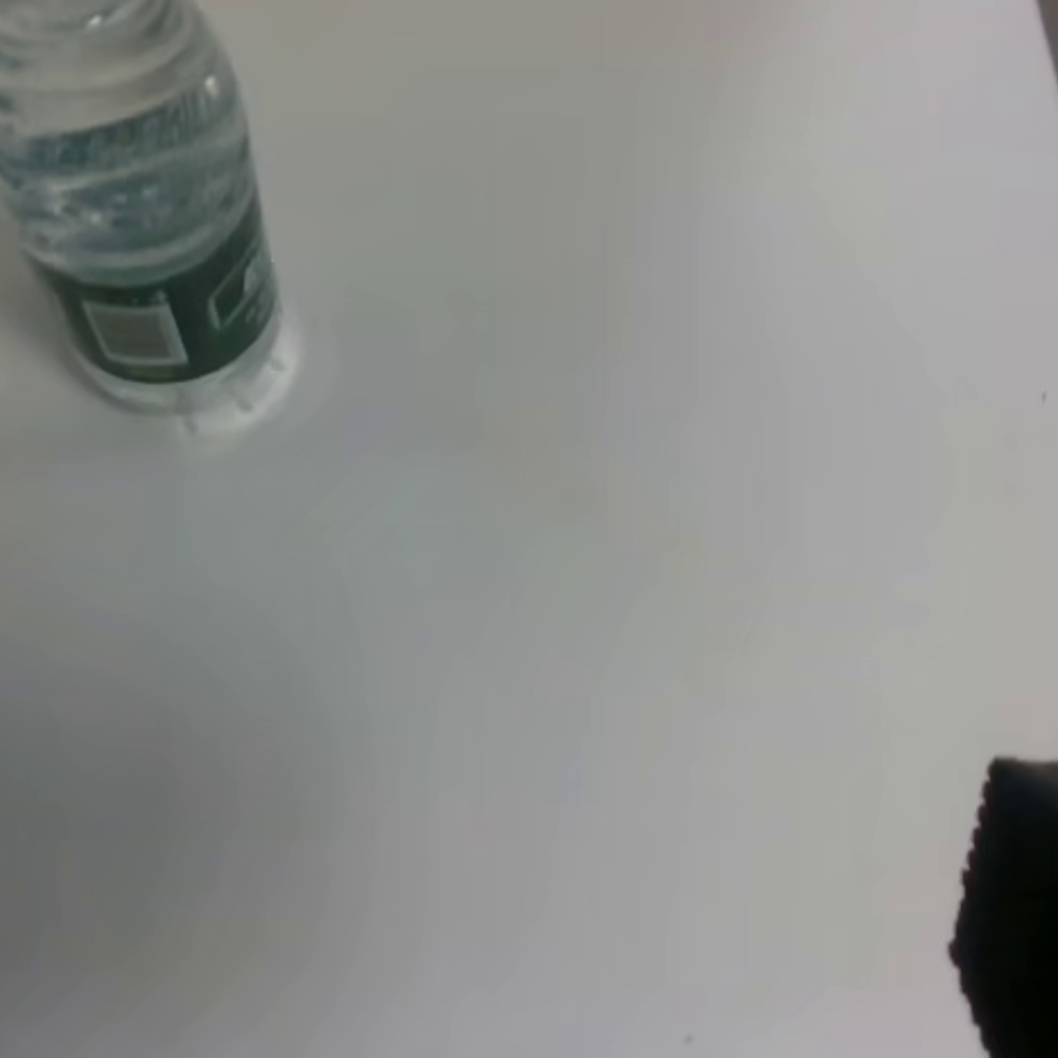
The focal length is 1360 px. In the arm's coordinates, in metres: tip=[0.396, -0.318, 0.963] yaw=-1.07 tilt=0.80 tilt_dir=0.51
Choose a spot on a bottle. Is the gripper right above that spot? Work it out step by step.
Bottle: pixel (102, 91)
Where the gripper would land: (447, 1033)
Offset right in the image ≈ -0.065 m
Offset up in the image ≈ 0.166 m
Image right, in the arm's axes = (cos(yaw), sin(yaw)) = (cos(-1.07), sin(-1.07)) = (0.480, -0.877)
Image up, in the arm's axes = (-sin(yaw), cos(yaw)) = (0.877, 0.480)
Move = offset right × image right + offset up × image up = -0.065 × (0.480, -0.877) + 0.166 × (0.877, 0.480) = (0.114, 0.137) m
Goal = tip + move = (0.396, -0.318) + (0.114, 0.137) = (0.510, -0.181) m
Distance to move = √(0.114² + 0.137²) = 0.178 m
Lined up (within 0.02 m)? 0.178 ≥ 0.02, so no
